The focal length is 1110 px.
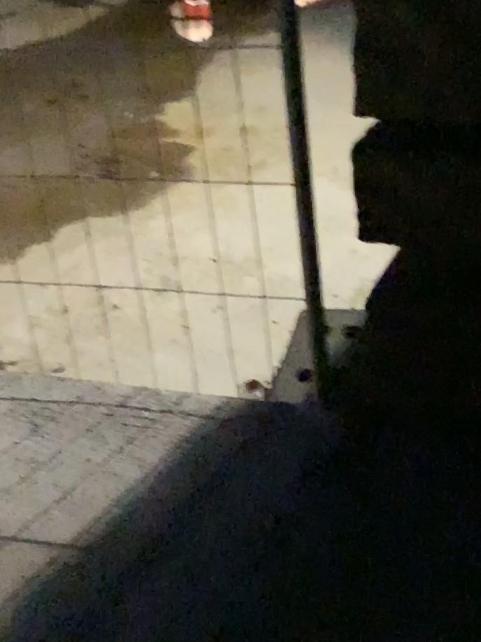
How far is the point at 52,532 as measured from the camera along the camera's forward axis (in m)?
2.18

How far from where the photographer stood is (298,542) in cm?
207

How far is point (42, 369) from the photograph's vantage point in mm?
3124

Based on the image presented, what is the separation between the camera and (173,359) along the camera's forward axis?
10.6 feet

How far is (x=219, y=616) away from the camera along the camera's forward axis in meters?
1.94

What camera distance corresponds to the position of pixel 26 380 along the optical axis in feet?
8.92

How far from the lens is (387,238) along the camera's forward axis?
2.21 m

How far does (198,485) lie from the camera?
2.25 meters

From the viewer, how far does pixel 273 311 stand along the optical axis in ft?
11.4
